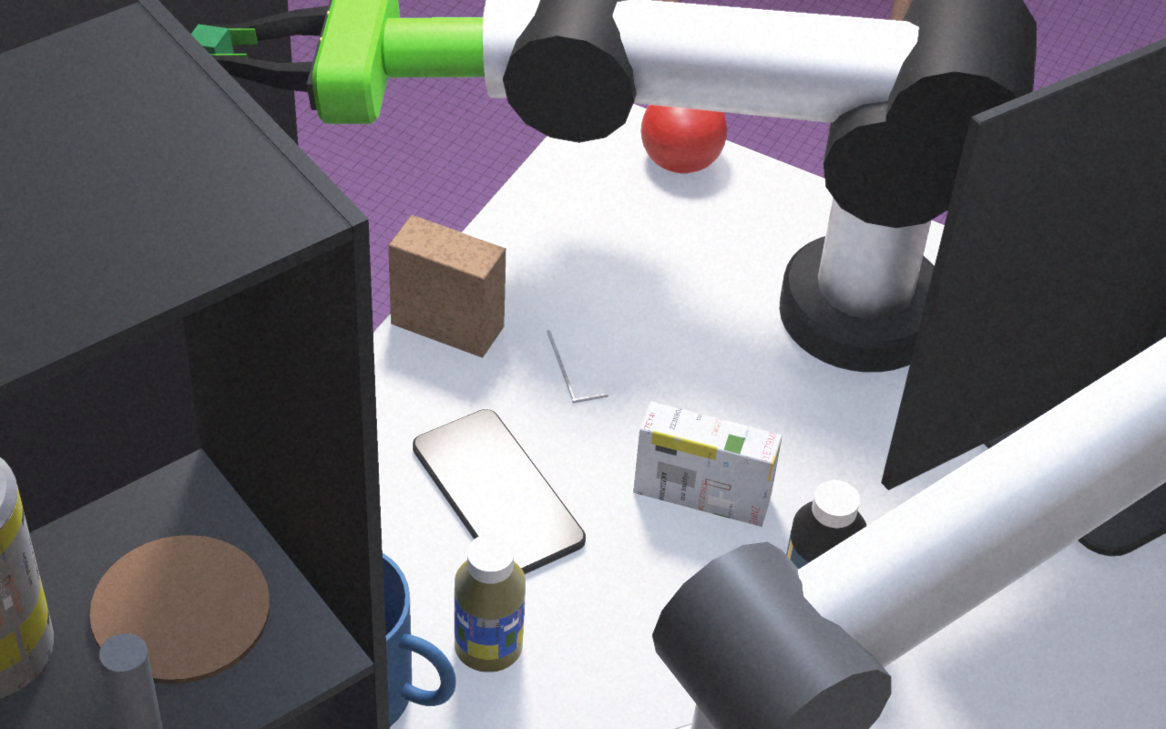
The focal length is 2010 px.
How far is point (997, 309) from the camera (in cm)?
126.6
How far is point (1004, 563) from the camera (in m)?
0.986
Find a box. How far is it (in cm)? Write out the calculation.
Pixel: (706, 463)
Edges: (638, 446), (774, 481)
Apparent span = √((774 - 638)² + (481 - 446)²) = 140 px
Real span ≈ 9.9 cm
Distance from the camera = focal length × real span / apparent span = 2010 × 9.9 / 140 = 142.1 cm
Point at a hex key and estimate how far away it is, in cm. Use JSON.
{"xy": [566, 375], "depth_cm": 152.9}
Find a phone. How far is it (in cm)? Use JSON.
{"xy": [498, 488], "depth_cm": 144.4}
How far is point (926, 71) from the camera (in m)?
1.350
